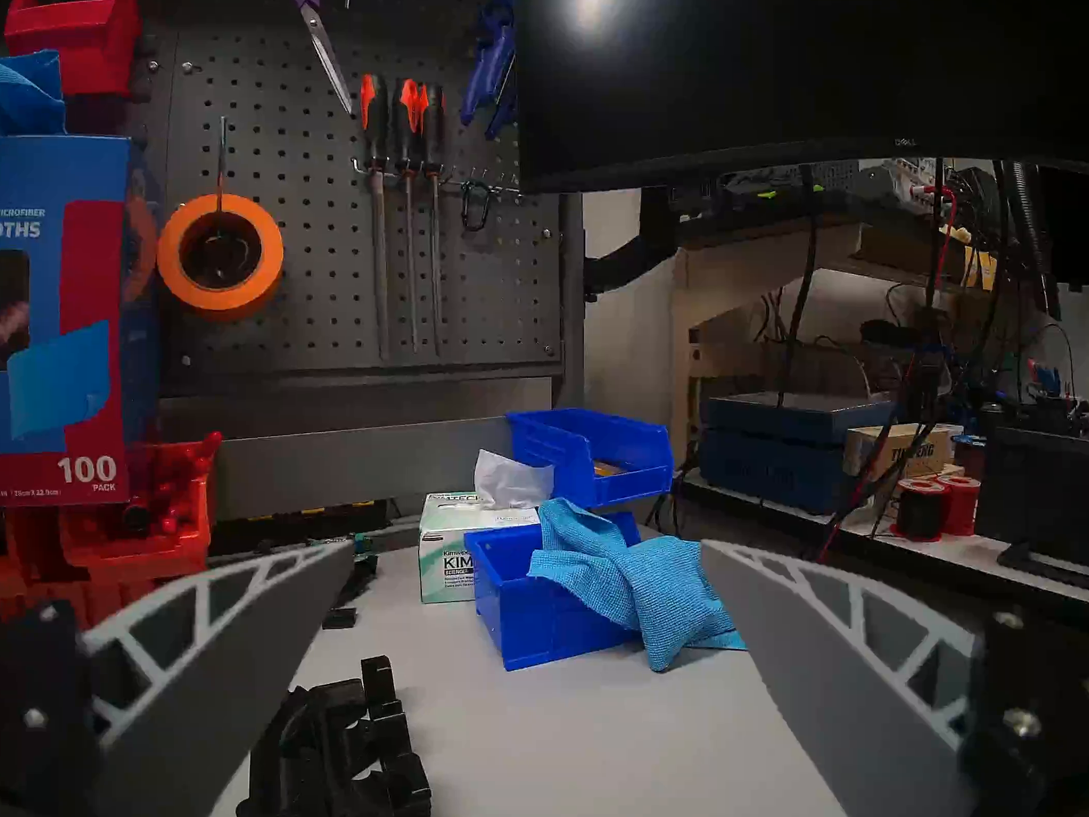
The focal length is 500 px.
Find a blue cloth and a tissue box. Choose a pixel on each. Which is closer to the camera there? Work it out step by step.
Blue cloth: at (647, 587), depth ~ 36.2 cm
Tissue box: at (451, 516), depth ~ 50.2 cm
Depths: 36.2 < 50.2
Answer: blue cloth
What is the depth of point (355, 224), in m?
0.536
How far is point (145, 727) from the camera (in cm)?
5.2
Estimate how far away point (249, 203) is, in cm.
45.0
